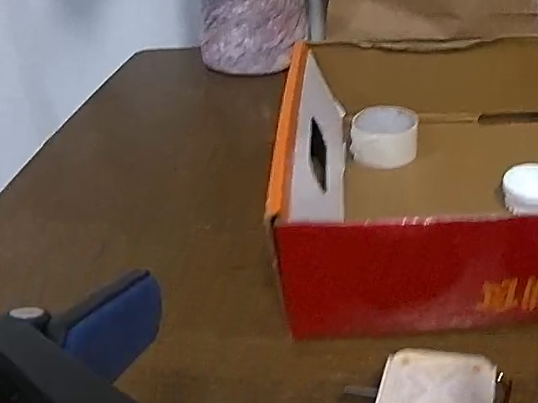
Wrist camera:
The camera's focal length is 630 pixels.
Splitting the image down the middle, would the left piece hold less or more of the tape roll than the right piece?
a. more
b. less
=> b.
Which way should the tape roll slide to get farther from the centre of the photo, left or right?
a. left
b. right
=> b.
